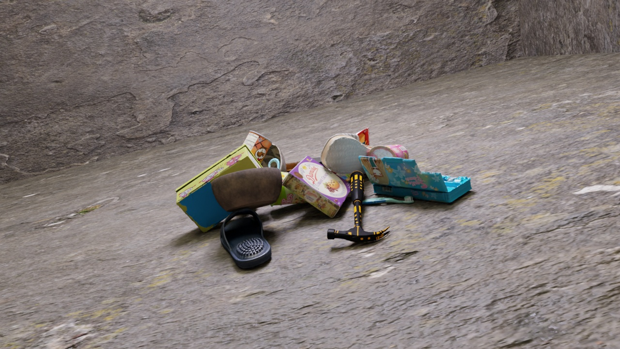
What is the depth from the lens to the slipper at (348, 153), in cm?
122.5
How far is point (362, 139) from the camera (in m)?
1.279
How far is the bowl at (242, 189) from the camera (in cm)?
101.7
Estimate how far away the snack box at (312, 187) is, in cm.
109.4
